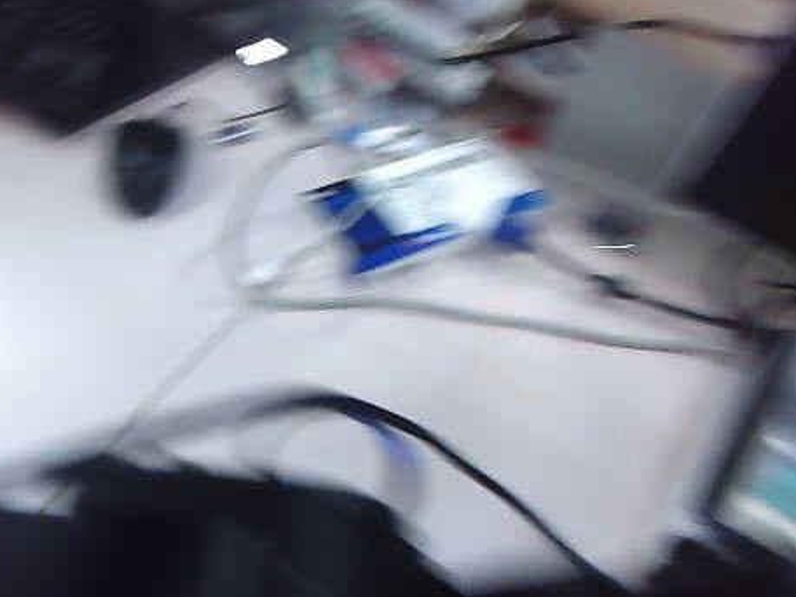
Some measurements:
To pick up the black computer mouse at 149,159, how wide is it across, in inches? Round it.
2
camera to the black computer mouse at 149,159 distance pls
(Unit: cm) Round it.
63
